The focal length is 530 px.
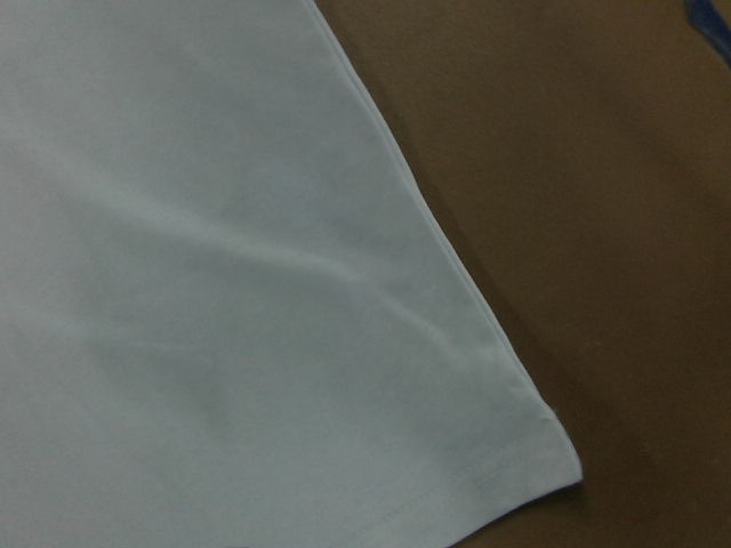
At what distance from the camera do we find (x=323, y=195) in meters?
0.217

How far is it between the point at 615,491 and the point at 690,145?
0.410 ft

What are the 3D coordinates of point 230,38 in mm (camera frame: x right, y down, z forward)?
(-60, -103, 232)

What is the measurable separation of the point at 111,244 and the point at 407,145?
139 mm

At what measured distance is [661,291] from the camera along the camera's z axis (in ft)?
0.610

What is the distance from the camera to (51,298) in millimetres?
238

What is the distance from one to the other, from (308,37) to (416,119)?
60 mm

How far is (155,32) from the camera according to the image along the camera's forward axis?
0.241 meters

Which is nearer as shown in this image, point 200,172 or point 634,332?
point 634,332

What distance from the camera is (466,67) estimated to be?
8.17 inches

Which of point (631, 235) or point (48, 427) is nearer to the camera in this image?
point (631, 235)

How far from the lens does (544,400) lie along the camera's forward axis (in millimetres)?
192

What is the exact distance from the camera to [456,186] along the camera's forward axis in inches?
8.08

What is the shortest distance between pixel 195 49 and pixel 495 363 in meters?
0.186

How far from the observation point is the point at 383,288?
20.8cm

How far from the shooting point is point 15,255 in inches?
9.57

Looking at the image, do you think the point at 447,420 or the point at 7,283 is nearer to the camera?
the point at 447,420

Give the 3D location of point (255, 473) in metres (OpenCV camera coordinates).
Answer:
(-0.046, 0.082, 0.216)

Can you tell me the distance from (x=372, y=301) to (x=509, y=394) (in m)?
0.062

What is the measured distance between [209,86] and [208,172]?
39 mm

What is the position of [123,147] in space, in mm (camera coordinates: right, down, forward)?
(-111, -57, 240)
